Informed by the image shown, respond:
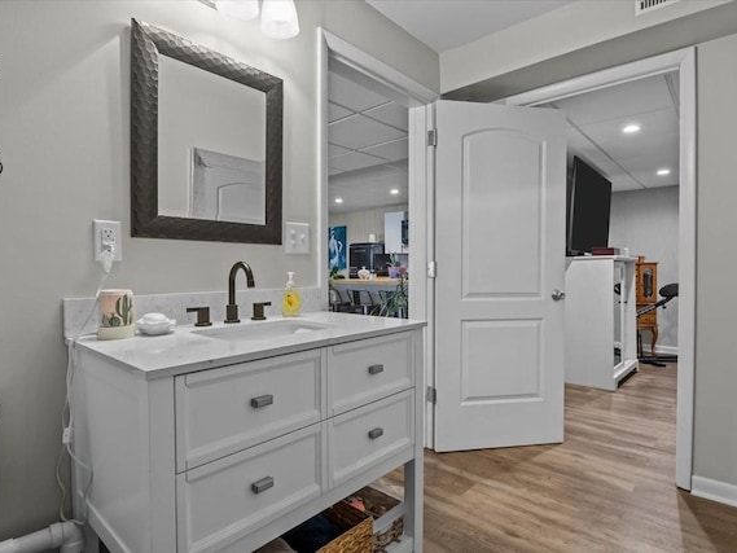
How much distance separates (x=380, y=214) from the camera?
897 cm

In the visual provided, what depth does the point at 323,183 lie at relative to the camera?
1947mm

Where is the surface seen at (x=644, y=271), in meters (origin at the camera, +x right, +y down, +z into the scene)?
(3.43, -0.07, 5.51)

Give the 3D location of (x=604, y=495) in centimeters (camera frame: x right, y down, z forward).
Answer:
(108, 100, 203)

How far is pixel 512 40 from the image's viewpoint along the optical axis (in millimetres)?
2373

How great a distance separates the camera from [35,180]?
117cm

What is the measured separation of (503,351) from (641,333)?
4.37m

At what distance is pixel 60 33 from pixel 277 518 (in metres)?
1.42

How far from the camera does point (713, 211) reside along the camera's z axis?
6.74 feet

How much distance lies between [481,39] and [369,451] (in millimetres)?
2277

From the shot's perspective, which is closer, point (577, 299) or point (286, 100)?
point (286, 100)

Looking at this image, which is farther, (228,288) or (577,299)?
(577,299)

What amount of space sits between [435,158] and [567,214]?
7.00 feet

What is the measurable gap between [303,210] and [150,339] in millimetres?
878

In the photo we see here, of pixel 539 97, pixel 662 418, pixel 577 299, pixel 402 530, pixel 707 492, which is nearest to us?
pixel 402 530

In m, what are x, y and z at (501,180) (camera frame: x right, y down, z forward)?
(0.77, -0.56, 2.56)

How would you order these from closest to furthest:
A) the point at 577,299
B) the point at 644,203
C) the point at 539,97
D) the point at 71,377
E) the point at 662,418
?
the point at 71,377, the point at 539,97, the point at 662,418, the point at 577,299, the point at 644,203

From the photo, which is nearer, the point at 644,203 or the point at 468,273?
the point at 468,273

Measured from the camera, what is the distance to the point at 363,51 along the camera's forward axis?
2140 millimetres

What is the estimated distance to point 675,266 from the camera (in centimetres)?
580

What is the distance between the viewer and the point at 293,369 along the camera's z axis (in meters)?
1.10

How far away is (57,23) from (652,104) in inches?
136

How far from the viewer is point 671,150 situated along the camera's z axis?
424 cm
